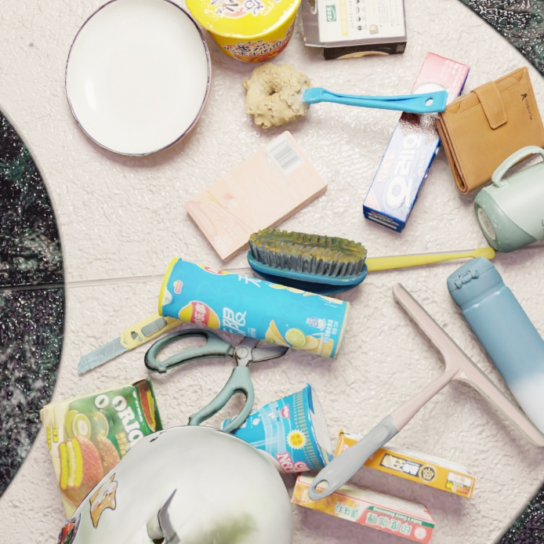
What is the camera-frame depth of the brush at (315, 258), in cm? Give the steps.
Opposite edges: (247, 255), (368, 271)
True size parallel to the image plane: about 14.3 cm
Apparent size = sqrt((368 - 247)^2 + (271 - 255)^2) = 122 px
Focal length: about 720 px
Distance = focal length * true size / apparent size = 720 * 14.3 / 122 = 84.4 cm
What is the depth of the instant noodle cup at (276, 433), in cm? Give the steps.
Opposite edges: (233, 435), (317, 396)
True size parallel to the image plane: about 10.5 cm
Apparent size = sqrt((317 - 233)^2 + (435 - 396)^2) = 93 px
Distance = focal length * true size / apparent size = 720 * 10.5 / 93 = 81.3 cm
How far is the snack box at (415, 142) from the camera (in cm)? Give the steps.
Opposite edges: (451, 59), (379, 224)
True size parallel to the image plane: about 21.5 cm
Apparent size = sqrt((451 - 379)^2 + (224 - 59)^2) = 180 px
Distance = focal length * true size / apparent size = 720 * 21.5 / 180 = 86.0 cm
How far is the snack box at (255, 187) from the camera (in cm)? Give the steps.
Opposite edges: (202, 233), (307, 157)
True size parallel to the image plane: about 15.8 cm
Apparent size = sqrt((307 - 202)^2 + (233 - 157)^2) = 130 px
Distance = focal length * true size / apparent size = 720 * 15.8 / 130 = 87.5 cm
